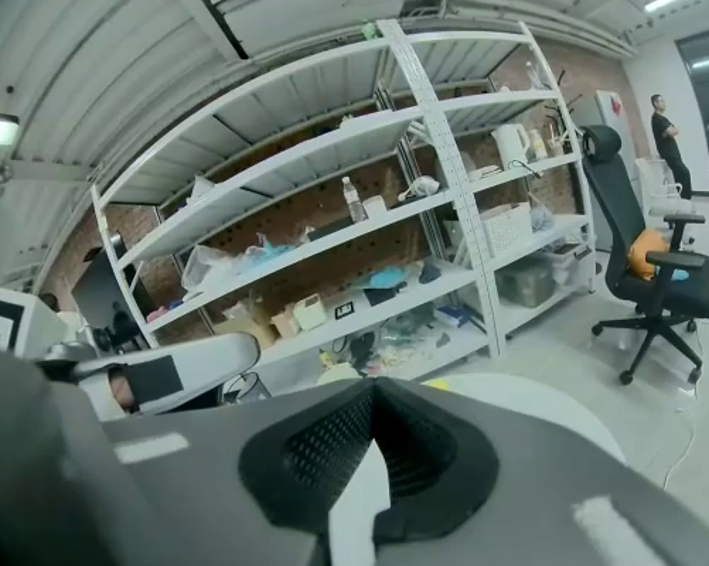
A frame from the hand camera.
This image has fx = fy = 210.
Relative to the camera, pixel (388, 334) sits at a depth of 137 cm.
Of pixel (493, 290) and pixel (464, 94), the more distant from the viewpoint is pixel (464, 94).
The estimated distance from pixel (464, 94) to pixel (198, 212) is 203 cm.
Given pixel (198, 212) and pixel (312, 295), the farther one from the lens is pixel (312, 295).
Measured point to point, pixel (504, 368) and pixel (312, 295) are 139 cm apart.
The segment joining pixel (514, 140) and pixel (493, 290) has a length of 88 cm.
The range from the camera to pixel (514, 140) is 87 cm.
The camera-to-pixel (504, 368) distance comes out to 100 cm.
